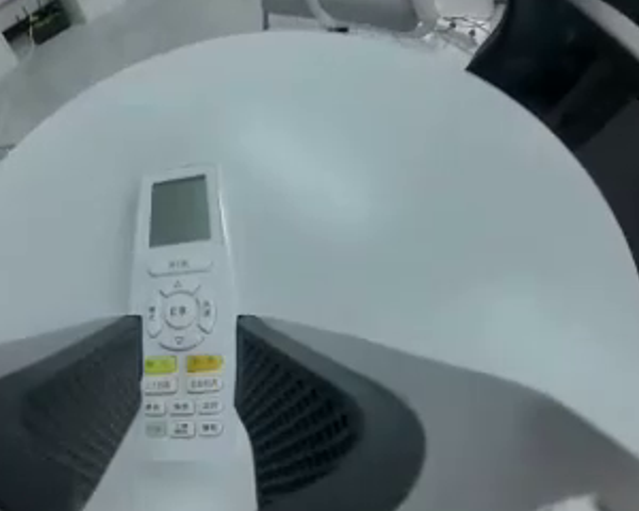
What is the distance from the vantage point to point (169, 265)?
5.86 inches

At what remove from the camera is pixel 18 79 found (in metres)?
0.967

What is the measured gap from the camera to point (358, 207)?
19.2cm

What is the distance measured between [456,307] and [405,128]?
0.382 feet

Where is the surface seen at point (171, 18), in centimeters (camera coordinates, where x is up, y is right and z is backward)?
(123.7, -70.2, -124.5)

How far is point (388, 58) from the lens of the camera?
0.243 metres

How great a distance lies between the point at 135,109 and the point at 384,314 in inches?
8.75

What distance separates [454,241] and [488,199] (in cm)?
3.9

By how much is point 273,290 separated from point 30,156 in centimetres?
21.8

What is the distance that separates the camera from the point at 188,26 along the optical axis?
122.5 centimetres

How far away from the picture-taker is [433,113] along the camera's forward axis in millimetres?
224

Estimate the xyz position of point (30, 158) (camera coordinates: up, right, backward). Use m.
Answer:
(0.065, -0.221, -0.174)

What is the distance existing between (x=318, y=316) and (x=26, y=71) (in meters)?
1.931

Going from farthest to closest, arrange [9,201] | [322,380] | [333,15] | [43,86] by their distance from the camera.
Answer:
[43,86]
[333,15]
[9,201]
[322,380]

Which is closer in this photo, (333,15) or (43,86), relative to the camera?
(333,15)

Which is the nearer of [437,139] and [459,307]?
[459,307]

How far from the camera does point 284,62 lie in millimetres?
232

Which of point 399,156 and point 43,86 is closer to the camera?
point 399,156

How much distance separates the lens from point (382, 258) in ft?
0.598

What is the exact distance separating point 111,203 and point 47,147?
0.304 feet

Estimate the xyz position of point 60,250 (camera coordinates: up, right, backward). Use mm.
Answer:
(-6, -155, -157)

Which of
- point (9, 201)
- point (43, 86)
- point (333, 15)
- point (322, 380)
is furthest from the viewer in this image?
point (43, 86)

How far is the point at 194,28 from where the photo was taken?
1.219 meters
